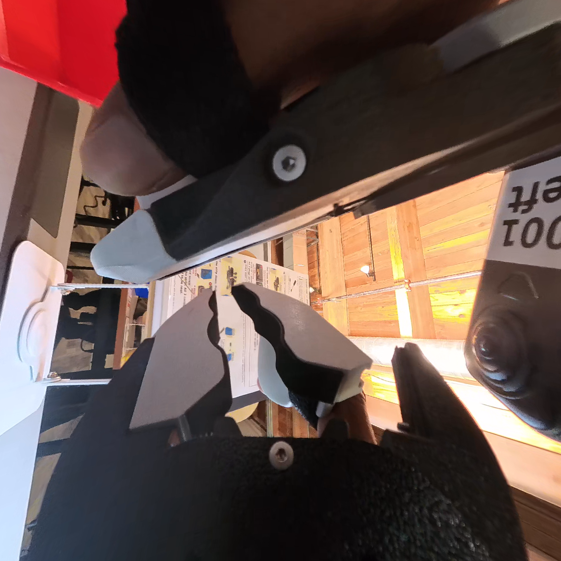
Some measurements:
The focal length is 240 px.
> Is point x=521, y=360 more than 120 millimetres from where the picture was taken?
no
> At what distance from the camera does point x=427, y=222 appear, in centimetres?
263.8
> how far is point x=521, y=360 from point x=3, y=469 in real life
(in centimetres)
50.8
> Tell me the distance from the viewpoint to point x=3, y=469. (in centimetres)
28.7
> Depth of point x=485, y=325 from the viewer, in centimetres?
8.4
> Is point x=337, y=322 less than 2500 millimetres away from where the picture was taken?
no
